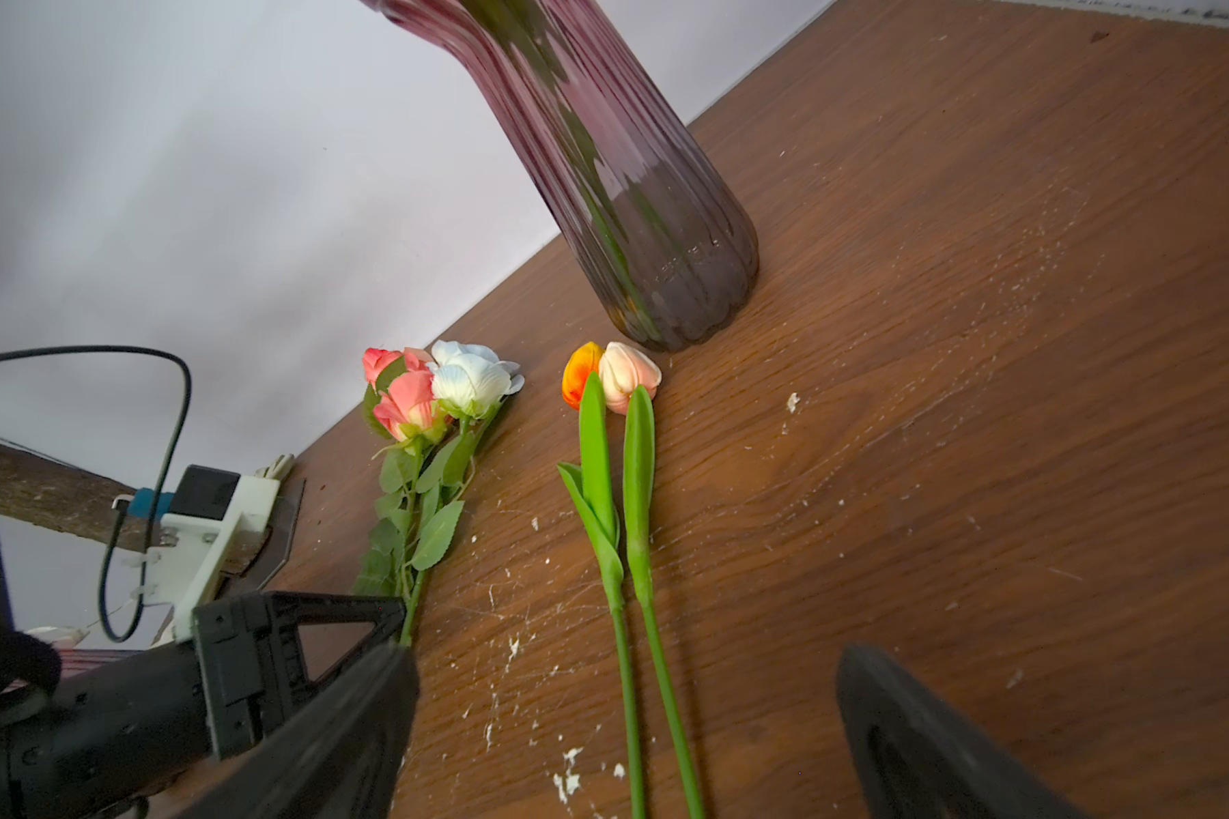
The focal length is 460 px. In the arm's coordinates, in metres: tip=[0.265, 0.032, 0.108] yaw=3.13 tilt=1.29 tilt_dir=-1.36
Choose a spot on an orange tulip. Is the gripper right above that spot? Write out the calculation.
Orange tulip: pixel (582, 362)
Where the gripper would land: (801, 756)
Gap right in the picture ≈ -0.075 m
Gap up in the picture ≈ 0.204 m
Picture right, in the arm's axes = (cos(yaw), sin(yaw)) = (cos(3.13), sin(3.13)) = (-1.000, 0.012)
Picture up, in the arm's axes = (-sin(yaw), cos(yaw)) = (-0.012, -1.000)
Move = gap right × picture right + gap up × picture up = -0.075 × (-1.000, 0.012) + 0.204 × (-0.012, -1.000) = (0.073, -0.205) m
New position = tip + move = (0.265, 0.032) + (0.073, -0.205) = (0.338, -0.173) m
Length of the move = √(0.073² + (-0.205)²) = 0.218 m
Lined up (within 0.02 m)? 0.218 ≥ 0.02, so no
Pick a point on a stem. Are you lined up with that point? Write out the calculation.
Stem: pixel (651, 621)
Where the gripper would land: (801, 756)
Gap right in the picture ≈ -0.046 m
Gap up in the picture ≈ 0.046 m
Picture right, in the arm's axes = (cos(yaw), sin(yaw)) = (cos(3.13), sin(3.13)) = (-1.000, 0.012)
Picture up, in the arm's axes = (-sin(yaw), cos(yaw)) = (-0.012, -1.000)
Move = gap right × picture right + gap up × picture up = -0.046 × (-1.000, 0.012) + 0.046 × (-0.012, -1.000) = (0.045, -0.047) m
New position = tip + move = (0.265, 0.032) + (0.045, -0.047) = (0.310, -0.015) m
Length of the move = √(0.045² + (-0.047)²) = 0.065 m
Lined up (within 0.02 m)? 0.065 ≥ 0.02, so no
